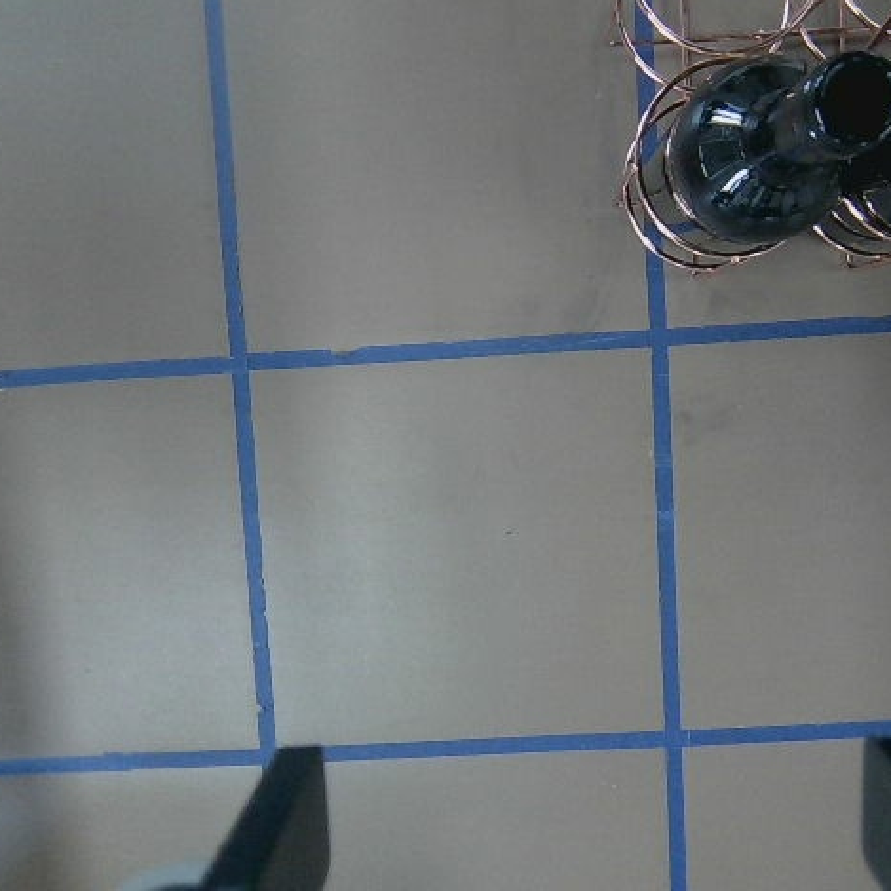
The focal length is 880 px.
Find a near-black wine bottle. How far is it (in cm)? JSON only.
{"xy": [743, 170], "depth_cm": 32.7}
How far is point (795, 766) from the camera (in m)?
0.53
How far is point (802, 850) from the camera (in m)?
0.53
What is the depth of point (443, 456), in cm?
52.0
